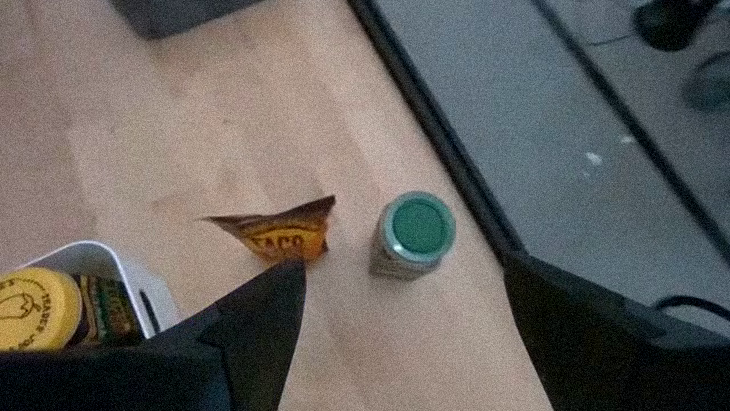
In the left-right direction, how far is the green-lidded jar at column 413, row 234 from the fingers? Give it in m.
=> 0.017 right
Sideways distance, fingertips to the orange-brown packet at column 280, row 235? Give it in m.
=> 0.065 left
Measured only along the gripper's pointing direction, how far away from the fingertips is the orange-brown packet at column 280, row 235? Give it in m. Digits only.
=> 0.113
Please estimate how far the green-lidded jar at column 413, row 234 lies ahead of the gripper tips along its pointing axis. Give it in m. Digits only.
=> 0.105
